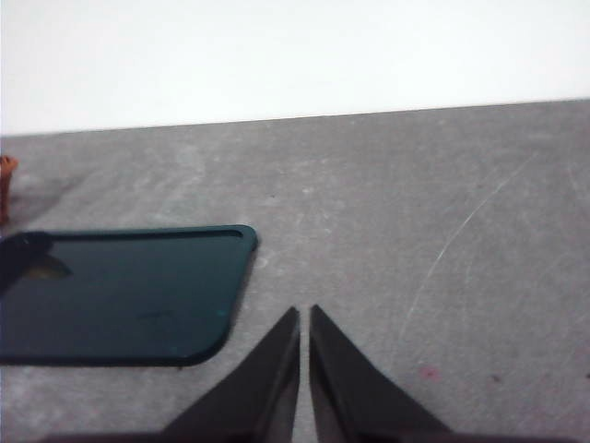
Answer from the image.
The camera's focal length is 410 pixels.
The distance from the camera to the spot at pixel (245, 63) is 27 inches.
From where the picture was taken, the spot at pixel (524, 102) is about 26 inches away.
The camera is separated from the spot at pixel (152, 126) by 29 inches.
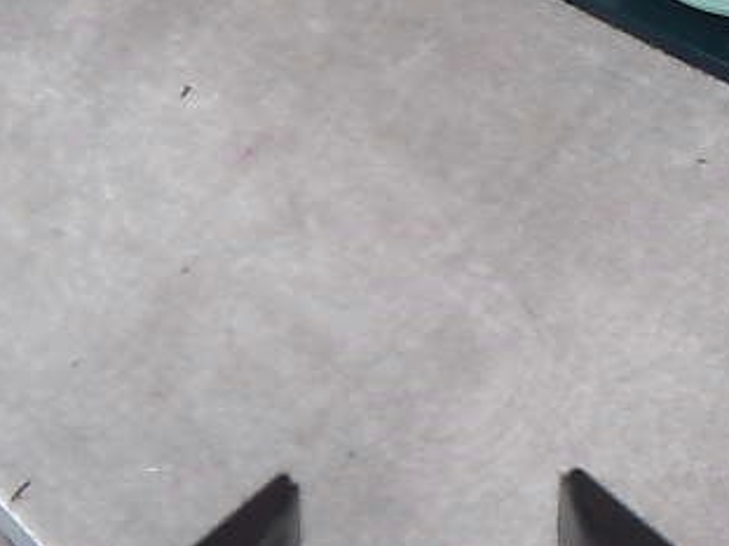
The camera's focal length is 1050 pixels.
The distance from the camera to the spot at pixel (544, 315) is 13 inches.
From where the picture was taken, the spot at pixel (366, 76) is about 15 inches away.
The camera is separated from the spot at pixel (662, 104) by 13 inches.
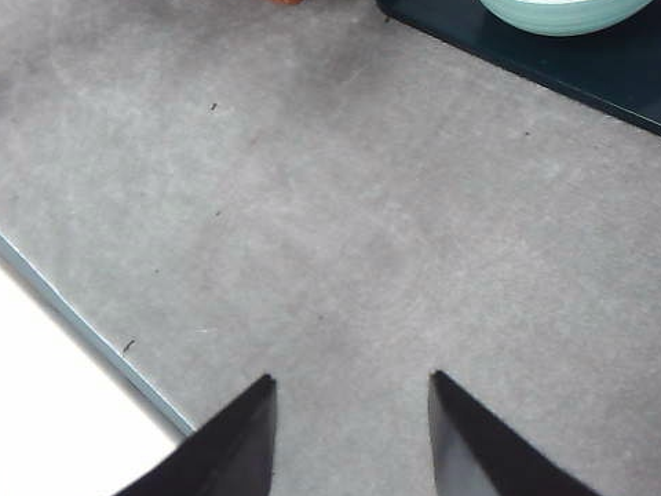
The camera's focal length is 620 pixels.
The distance from the camera to the spot at pixel (276, 105) is 15 inches.
From where the picture was taken, the spot at pixel (634, 183) is about 11 inches away.
The camera is separated from the spot at pixel (382, 55) by 14 inches.
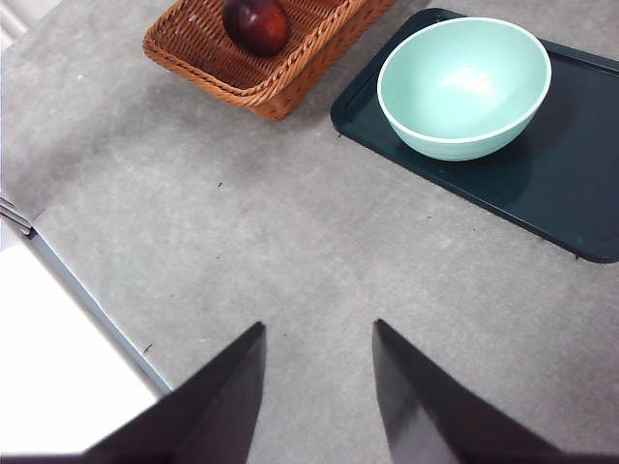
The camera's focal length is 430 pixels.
The distance from the camera to the spot at pixel (528, 97) is 13 inches.
From where the picture was taken, the spot at pixel (214, 16) is about 19 inches away.
The camera is separated from the spot at pixel (340, 98) by 16 inches.
